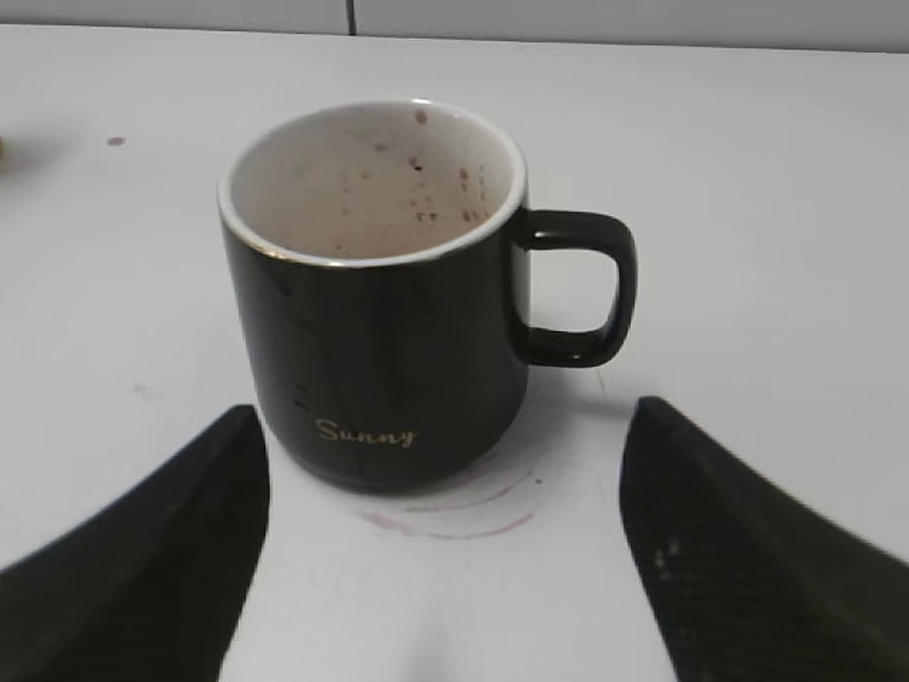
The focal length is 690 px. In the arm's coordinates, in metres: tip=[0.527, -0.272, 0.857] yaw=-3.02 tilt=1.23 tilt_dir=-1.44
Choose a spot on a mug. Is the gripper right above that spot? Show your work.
Mug: pixel (377, 311)
Spot straight below the gripper: (458, 650)
Offset right in the image ≈ -0.016 m
Offset up in the image ≈ 0.047 m
Image right, in the arm's axes = (cos(yaw), sin(yaw)) = (cos(-3.02), sin(-3.02)) = (-0.993, -0.121)
Image up, in the arm's axes = (-sin(yaw), cos(yaw)) = (0.121, -0.993)
Move = offset right × image right + offset up × image up = -0.016 × (-0.993, -0.121) + 0.047 × (0.121, -0.993) = (0.022, -0.045) m
Goal = tip + move = (0.527, -0.272) + (0.022, -0.045) = (0.549, -0.317) m
Distance to move = √(0.022² + (-0.045)²) = 0.050 m
Lined up (within 0.02 m)? 0.050 ≥ 0.02, so no
